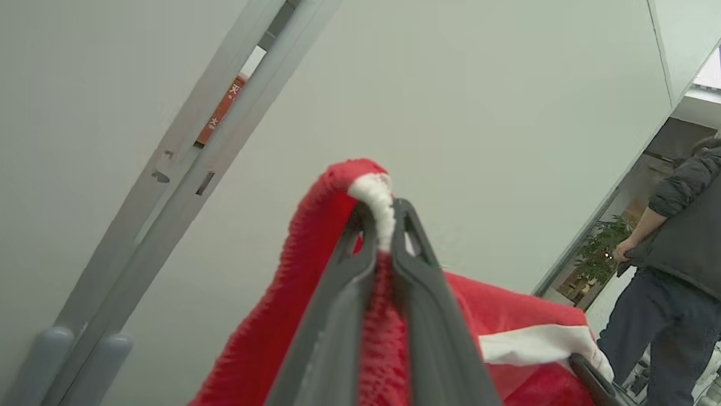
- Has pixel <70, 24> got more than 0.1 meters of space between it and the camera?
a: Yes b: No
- a
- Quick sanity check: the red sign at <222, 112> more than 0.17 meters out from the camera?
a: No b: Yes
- b
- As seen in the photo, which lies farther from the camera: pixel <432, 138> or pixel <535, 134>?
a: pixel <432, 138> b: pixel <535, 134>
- b
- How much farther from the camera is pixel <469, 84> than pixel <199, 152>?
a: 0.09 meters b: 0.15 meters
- b
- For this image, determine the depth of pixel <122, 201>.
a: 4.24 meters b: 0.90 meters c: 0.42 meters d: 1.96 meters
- c
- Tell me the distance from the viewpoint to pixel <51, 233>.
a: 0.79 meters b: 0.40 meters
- b
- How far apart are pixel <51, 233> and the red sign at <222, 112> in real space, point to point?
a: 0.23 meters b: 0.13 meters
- a
